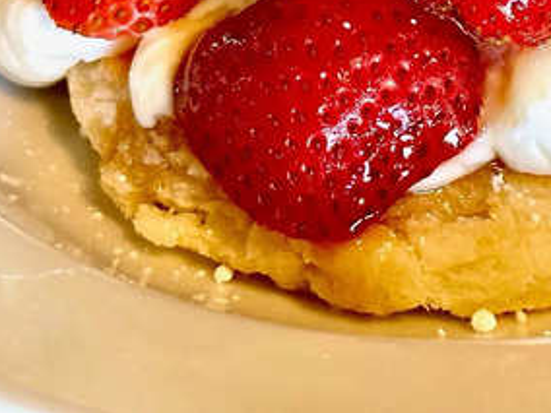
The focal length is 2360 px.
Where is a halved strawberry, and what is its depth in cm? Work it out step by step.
Location: (326, 101)
Edge pixels: (187, 132), (482, 66)
Size in the image = √((482 − 187)² + (132 − 66)²) = 302 px
Physical size ≈ 3.6 cm
Distance = focal length × physical size ÷ size in the image = 2360 × 3.6 ÷ 302 = 28.1 cm
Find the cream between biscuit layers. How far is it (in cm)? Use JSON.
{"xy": [520, 97], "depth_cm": 29.2}
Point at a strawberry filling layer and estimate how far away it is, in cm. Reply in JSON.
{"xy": [418, 22], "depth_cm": 28.9}
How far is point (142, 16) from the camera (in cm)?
30.1
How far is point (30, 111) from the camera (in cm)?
31.2
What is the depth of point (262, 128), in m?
0.281
